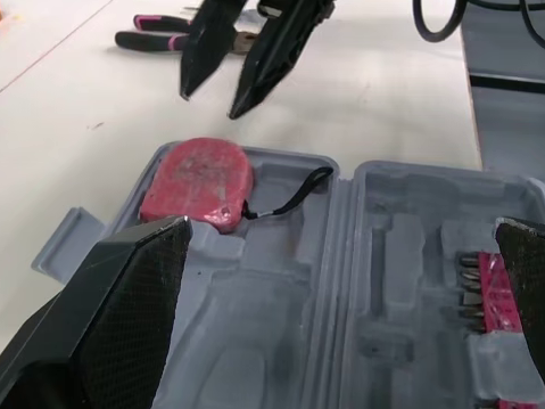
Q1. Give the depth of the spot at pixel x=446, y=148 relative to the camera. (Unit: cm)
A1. Looks like 31.7 centimeters.

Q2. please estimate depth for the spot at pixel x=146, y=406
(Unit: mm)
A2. It's 76 millimeters away.

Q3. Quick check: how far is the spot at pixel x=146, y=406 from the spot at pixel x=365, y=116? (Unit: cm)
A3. Somewhere around 30.5 centimeters.

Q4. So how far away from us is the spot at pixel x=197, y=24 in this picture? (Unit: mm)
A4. I'd estimate 239 millimeters.

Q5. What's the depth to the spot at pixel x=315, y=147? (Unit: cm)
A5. 32.1 centimeters or so.

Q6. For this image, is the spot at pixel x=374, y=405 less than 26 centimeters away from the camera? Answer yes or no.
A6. yes

